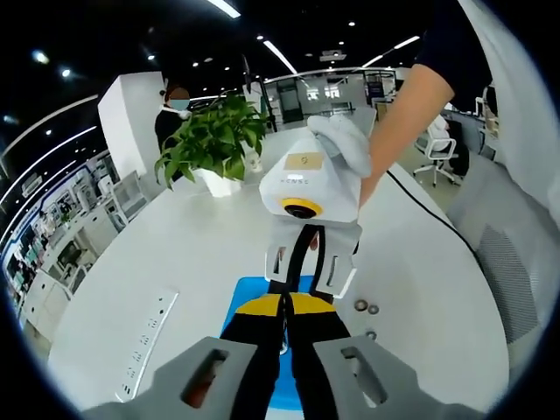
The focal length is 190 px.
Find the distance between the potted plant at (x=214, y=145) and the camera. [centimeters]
Roughly 47.7 centimeters
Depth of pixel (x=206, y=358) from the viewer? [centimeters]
Roughly 4.3 centimeters
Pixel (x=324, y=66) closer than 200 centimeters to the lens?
No
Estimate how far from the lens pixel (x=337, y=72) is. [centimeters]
Roughly 441.5 centimeters
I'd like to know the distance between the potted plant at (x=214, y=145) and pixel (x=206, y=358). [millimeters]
Roughly 521 millimeters
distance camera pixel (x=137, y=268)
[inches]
Roughly 14.8 inches
